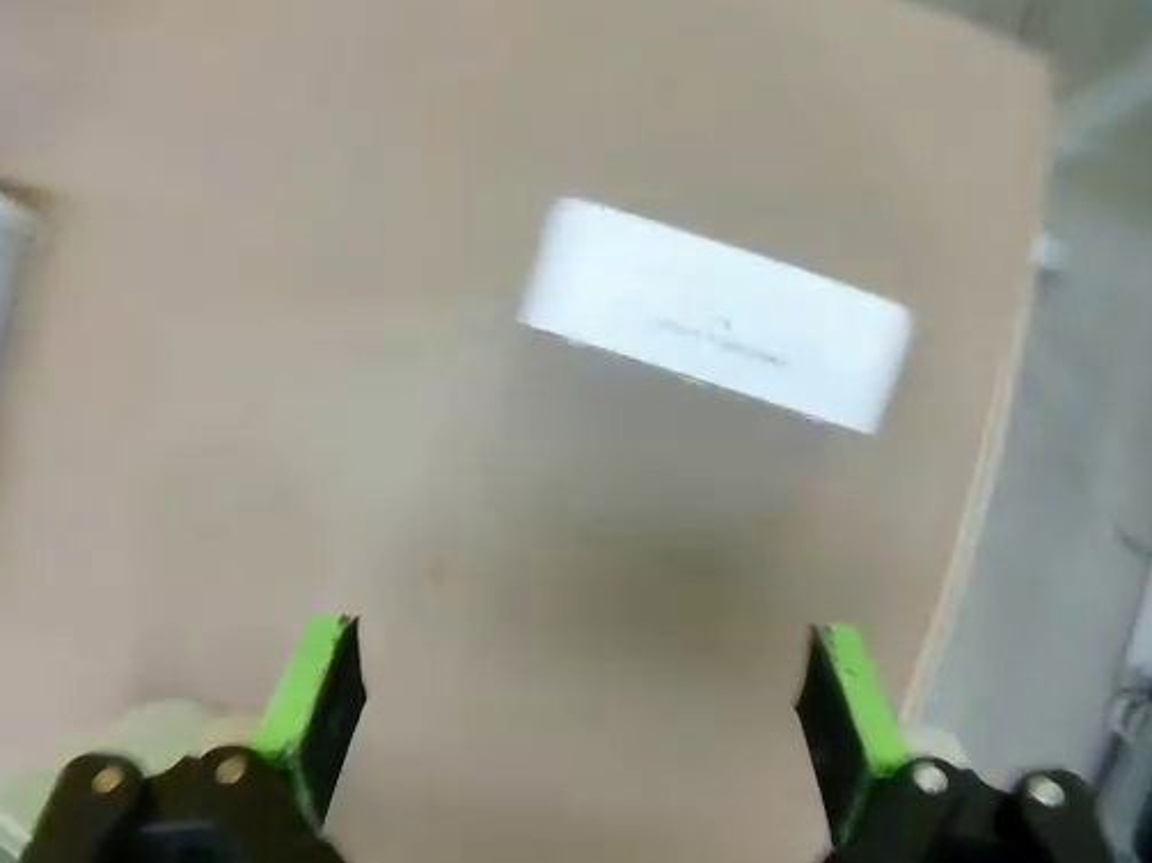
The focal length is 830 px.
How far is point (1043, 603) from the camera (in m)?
1.075
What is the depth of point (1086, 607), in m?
1.069
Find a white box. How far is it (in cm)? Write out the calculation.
Location: (715, 314)
Edges: (696, 381), (739, 248)
Size in pixels = √((739 − 696)² + (381 − 248)²) = 140 px
True size ≈ 4.8 cm
Depth = focal length × true size ÷ size in pixels = 830 × 4.8 ÷ 140 = 28.5 cm
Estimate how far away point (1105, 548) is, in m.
1.069
